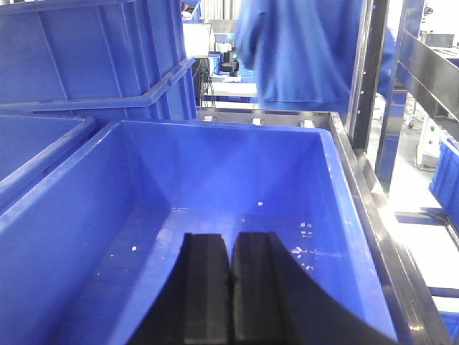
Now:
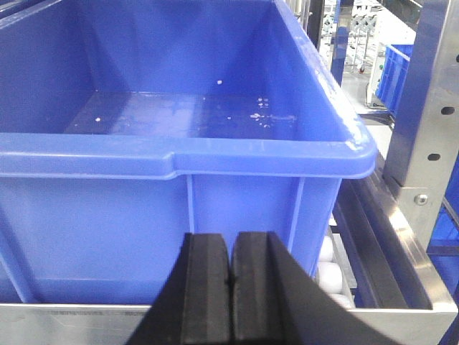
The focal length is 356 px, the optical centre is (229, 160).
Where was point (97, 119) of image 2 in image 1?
[134, 248]
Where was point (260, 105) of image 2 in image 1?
[303, 233]
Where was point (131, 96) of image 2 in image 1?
[171, 214]
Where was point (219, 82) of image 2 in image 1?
[260, 203]
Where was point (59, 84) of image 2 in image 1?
[100, 218]
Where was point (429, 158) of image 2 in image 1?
out of view
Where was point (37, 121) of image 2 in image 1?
[74, 269]
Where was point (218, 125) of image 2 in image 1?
hidden
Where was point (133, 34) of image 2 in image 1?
[177, 157]
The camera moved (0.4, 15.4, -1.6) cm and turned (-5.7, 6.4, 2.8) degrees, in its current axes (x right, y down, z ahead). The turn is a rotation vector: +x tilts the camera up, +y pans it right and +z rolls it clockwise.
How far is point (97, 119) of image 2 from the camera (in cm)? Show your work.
In image 1: (134, 248)
Lens distortion: small
Corrected for the turn = (134, 248) rotated by (5.7, -6.4, -2.8) degrees = (96, 219)
Parallax in y = 219 - 119 = 100 px
Pixels from centre = 219 - 160 = 59 px
Depth = (focal length × move down - pixels from centre × move ahead) / parallax = (356 × 15.4 - 59 × (-1.6)) / 100 = (5482.4 - (-94.4)) / 100 = 5576.8 / 100 = 55.8 cm
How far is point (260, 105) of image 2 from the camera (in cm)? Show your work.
In image 1: (303, 233)
Lens distortion: small
Corrected for the turn = (303, 233) rotated by (5.7, -6.4, -2.8) degrees = (264, 193)
Parallax in y = 193 - 105 = 88 px
Pixels from centre = 193 - 160 = 33 px
Depth = (focal length × move down - pixels from centre × move ahead) / parallax = (356 × 15.4 - 33 × (-1.6)) / 88 = (5482.4 - (-52.8)) / 88 = 5535.2 / 88 = 62.9 cm
